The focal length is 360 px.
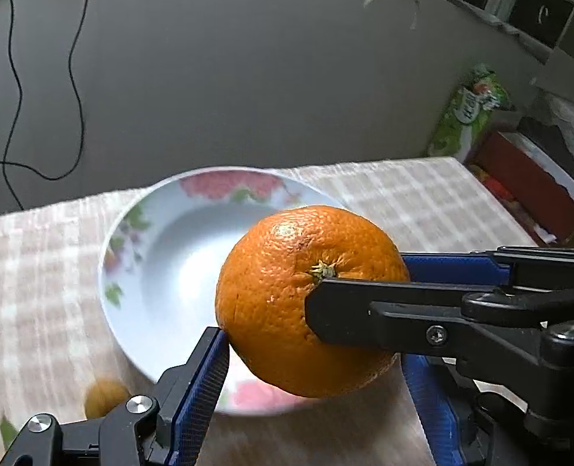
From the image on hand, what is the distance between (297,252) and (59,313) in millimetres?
176

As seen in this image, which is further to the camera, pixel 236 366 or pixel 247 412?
pixel 236 366

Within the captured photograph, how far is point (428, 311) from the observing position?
80 millimetres

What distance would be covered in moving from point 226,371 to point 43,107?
0.504 m

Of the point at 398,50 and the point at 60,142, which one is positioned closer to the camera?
the point at 60,142

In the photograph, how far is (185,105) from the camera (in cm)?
54.6

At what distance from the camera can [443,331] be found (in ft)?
0.241

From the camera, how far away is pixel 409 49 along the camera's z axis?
64.1 centimetres

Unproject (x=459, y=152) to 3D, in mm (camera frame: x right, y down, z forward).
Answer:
(434, -207, 824)

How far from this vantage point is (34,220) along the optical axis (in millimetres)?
238

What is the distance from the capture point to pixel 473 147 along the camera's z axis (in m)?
0.793

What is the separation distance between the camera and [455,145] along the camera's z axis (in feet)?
2.724

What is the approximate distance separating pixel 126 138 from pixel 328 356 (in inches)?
21.57

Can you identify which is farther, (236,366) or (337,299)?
(236,366)

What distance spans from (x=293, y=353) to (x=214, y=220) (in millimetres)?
166

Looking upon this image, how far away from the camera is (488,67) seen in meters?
0.727

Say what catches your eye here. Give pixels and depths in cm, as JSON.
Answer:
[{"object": "kiwi", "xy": [104, 398], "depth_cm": 14.8}, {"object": "big orange", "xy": [298, 296], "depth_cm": 10.9}, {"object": "white flowered plate", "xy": [145, 261], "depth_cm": 21.5}]

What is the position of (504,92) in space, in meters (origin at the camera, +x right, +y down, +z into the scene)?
(0.522, -0.349, 0.716)
